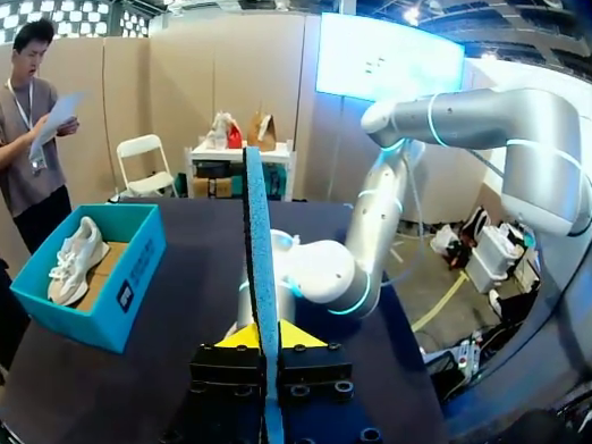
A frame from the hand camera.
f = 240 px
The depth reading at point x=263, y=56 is 1.68 metres.
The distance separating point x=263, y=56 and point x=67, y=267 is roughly 2.03 metres.
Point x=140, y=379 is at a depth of 0.30 metres.
